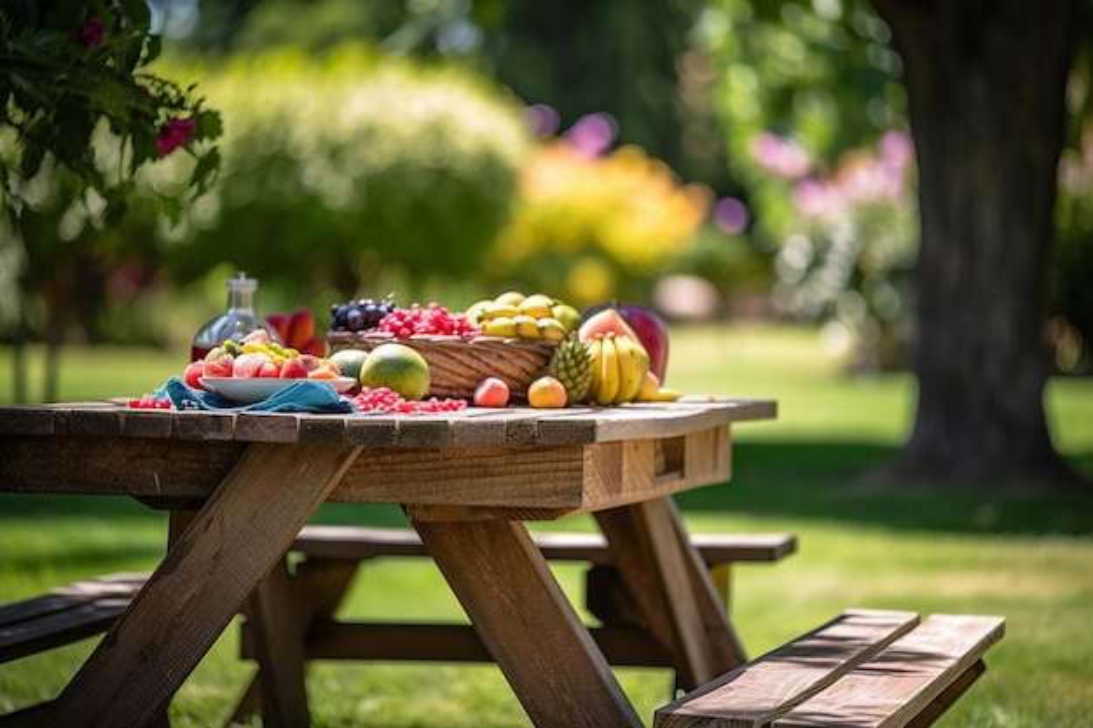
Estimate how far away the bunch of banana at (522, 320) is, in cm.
568.1
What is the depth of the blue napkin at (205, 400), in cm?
477.6
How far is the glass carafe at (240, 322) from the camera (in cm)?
579.6
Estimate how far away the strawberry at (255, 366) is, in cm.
494.7
